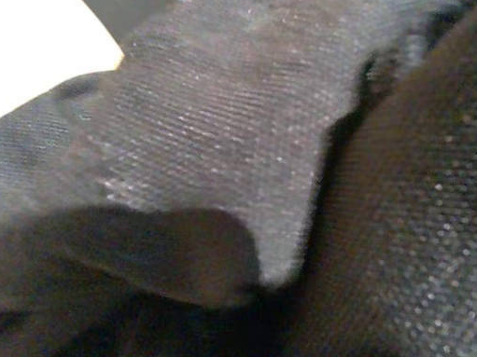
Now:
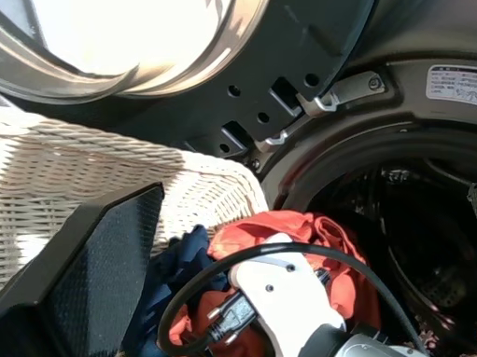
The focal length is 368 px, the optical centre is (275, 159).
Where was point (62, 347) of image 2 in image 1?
on the gripper
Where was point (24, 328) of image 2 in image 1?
on the gripper
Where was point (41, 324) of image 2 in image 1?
on the gripper
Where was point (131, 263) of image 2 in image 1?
on the gripper
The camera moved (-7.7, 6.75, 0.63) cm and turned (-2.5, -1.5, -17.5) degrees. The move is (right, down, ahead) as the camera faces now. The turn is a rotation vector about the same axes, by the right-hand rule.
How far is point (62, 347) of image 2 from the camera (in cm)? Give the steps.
Same point in image 1: it moves with the camera, so can't triangulate
Depth by eye ≈ 6.3 cm
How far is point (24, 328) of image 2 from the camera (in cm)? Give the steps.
Same point in image 1: it moves with the camera, so can't triangulate
Depth by eye ≈ 5.8 cm
